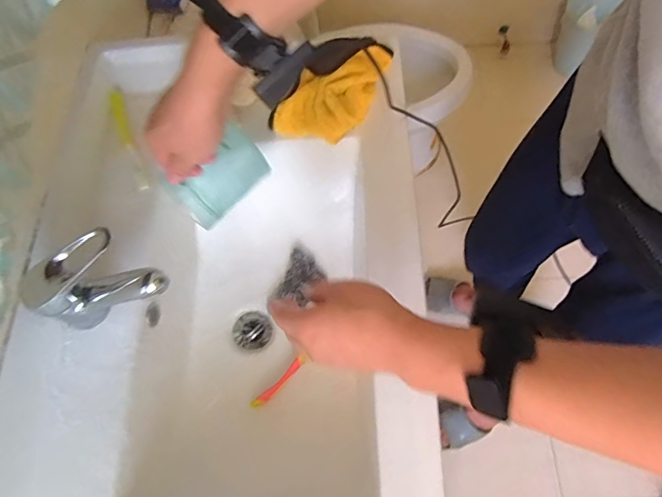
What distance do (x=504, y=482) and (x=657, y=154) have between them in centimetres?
122.3

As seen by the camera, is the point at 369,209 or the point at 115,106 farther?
the point at 115,106

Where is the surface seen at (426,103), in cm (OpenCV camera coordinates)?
(26.2, -39.6, 121.1)

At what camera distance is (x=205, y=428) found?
1.897 ft

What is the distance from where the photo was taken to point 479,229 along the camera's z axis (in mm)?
1008

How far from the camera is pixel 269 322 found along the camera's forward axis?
68.6cm

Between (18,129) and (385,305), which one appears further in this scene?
(385,305)

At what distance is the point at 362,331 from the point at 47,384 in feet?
1.292

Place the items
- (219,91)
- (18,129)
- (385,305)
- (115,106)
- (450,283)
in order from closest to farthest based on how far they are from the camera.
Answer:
(18,129) → (385,305) → (219,91) → (115,106) → (450,283)

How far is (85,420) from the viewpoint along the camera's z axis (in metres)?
0.518

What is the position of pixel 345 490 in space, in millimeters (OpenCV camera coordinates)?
(16, 266, 492)

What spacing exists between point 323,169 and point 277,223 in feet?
0.384

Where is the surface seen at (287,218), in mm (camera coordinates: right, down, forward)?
(-70, -49, 735)

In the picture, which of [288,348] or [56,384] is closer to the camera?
[56,384]

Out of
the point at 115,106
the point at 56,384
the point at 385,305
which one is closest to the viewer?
the point at 385,305

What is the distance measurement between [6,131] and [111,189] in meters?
0.363

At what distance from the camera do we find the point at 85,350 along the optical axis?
547mm

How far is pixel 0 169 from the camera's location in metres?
0.257

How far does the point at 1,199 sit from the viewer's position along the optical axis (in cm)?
25.5

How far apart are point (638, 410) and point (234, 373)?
50.7 cm

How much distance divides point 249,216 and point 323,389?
29.2cm

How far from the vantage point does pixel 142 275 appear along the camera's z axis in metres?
0.490

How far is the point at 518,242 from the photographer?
0.944m
